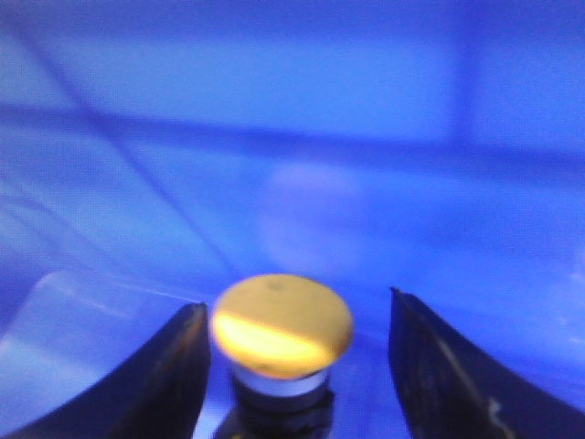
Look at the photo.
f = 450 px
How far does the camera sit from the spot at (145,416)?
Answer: ~7 cm.
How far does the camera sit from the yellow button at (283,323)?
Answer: ~12 cm.
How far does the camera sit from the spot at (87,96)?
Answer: ~9 cm.
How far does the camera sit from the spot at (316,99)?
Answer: ~7 cm.
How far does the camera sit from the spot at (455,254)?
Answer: ~10 cm.
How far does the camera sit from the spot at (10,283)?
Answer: ~21 cm.
